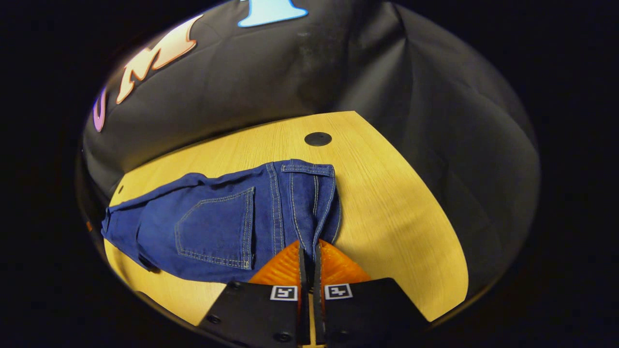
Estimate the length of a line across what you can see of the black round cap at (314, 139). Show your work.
Real size ≈ 5.9 cm
Edge pixels: (304, 139), (331, 139)
Apparent size = 331 - 304 = 27 px
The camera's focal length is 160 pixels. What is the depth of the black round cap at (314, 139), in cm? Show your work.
Distance = focal length · real size / apparent size = 160 · 5.9 / 27 = 35.0 cm
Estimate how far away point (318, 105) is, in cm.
39.3
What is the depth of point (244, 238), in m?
0.153
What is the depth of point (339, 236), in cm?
17.2
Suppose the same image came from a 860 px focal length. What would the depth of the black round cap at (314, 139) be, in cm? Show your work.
Distance = focal length · real size / apparent size = 860 · 5.9 / 27 = 187.9 cm
